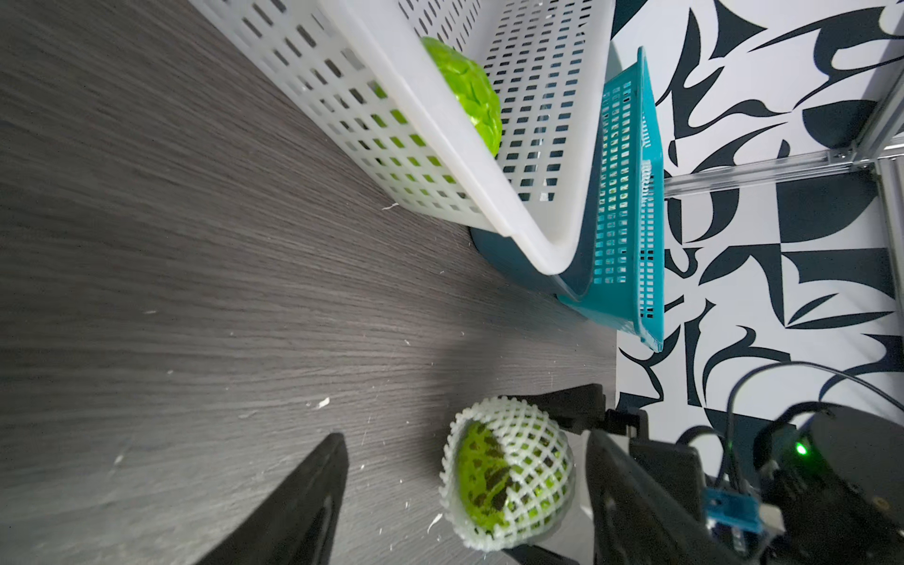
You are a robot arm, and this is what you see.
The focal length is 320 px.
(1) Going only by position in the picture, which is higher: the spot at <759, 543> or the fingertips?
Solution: the fingertips
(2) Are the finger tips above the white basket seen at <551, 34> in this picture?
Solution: no
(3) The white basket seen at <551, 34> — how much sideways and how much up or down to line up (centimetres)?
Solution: 7.2 cm to the right, then 13.3 cm up
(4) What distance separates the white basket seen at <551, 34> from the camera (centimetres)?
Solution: roughly 25.0 cm
